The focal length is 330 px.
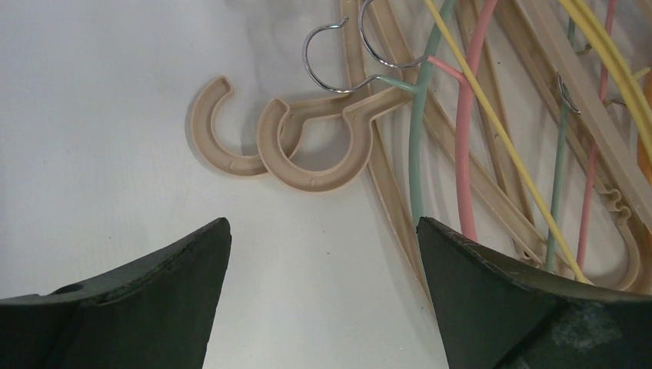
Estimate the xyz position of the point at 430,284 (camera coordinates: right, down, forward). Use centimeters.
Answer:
(4.1, 3.9, 13.2)

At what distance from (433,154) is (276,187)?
0.391 feet

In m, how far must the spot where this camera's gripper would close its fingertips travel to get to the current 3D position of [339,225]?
0.089

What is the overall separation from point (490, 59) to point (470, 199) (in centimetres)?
11.3

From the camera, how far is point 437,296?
0.124 metres

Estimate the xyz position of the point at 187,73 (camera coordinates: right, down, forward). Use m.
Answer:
(-0.103, -0.083, 0.242)

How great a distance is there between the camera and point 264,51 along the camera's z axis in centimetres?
24.8

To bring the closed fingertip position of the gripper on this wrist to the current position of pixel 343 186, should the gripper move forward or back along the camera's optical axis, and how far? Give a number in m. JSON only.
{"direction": "forward", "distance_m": 0.084}

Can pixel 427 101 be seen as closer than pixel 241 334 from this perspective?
No

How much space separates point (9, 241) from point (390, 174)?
0.865 feet

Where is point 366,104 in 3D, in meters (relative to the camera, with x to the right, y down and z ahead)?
(0.028, -0.060, 0.241)

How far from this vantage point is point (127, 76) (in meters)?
0.239

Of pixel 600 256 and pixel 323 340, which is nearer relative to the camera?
pixel 323 340

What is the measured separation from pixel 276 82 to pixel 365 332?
0.191 metres

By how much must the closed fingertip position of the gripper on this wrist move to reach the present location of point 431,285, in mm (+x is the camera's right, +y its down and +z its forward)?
(43, 22, -19)

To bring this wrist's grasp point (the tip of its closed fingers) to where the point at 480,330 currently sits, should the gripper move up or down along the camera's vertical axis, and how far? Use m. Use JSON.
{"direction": "down", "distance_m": 0.022}

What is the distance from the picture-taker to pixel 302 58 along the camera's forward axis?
250mm

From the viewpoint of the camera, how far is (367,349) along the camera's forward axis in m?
0.228

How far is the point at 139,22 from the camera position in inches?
9.63

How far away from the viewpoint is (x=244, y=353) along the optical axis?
0.222m

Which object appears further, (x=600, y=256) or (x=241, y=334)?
(x=600, y=256)

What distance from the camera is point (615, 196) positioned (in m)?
0.252

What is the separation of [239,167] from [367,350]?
15.6cm

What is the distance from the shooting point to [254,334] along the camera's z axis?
0.224 meters

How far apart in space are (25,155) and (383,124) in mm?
252
